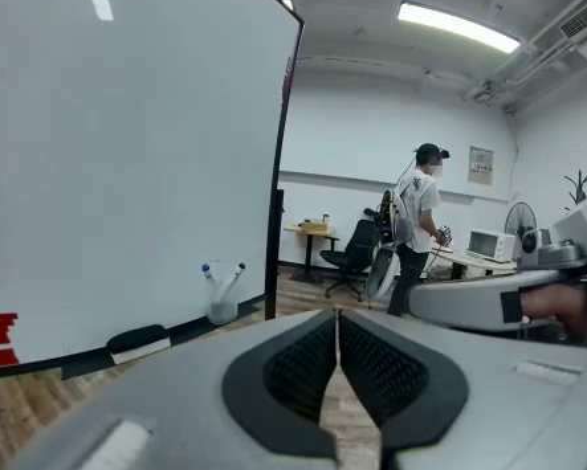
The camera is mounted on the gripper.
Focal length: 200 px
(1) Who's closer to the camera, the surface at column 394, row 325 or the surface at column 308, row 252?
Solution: surface at column 394, row 325
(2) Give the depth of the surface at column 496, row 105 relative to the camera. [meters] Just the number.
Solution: 1.81
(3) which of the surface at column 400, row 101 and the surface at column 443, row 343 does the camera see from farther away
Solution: surface at column 400, row 101
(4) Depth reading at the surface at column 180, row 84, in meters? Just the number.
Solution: 0.31
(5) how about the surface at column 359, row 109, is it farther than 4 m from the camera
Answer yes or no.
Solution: No.
